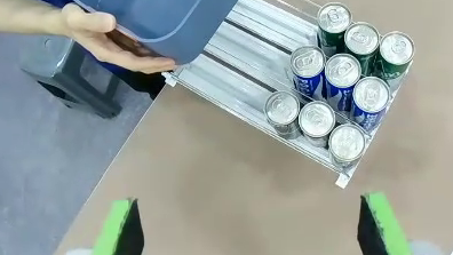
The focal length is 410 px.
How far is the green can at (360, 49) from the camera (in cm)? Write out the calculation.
Physical size ~ 4.7 cm
Opposite edges: (346, 49), (378, 49)
Size in the image = 378 - 346 = 32 px
Distance = focal length * physical size / size in the image = 410 * 4.7 / 32 = 60.2 cm
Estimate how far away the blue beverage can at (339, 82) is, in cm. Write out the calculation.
Physical size ~ 4.2 cm
Opposite edges: (325, 78), (354, 86)
Size in the image = sqrt((354 - 325)**2 + (86 - 78)**2) = 30 px
Distance = focal length * physical size / size in the image = 410 * 4.2 / 30 = 57.4 cm
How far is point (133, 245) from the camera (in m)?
0.127
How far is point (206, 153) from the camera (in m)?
0.714
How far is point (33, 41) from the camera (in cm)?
146.4
